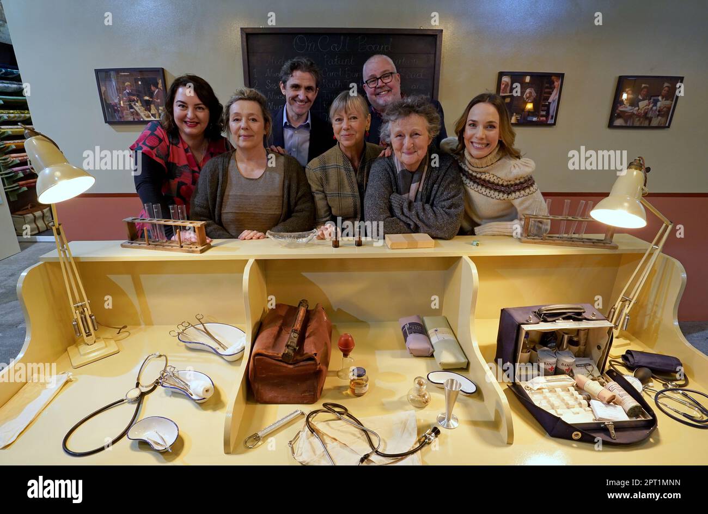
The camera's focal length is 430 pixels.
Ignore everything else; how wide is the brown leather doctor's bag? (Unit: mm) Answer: 250
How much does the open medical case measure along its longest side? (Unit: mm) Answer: 437
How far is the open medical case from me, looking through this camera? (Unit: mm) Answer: 1088
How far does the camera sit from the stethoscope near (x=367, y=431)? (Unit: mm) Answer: 921
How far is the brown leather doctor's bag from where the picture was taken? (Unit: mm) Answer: 979
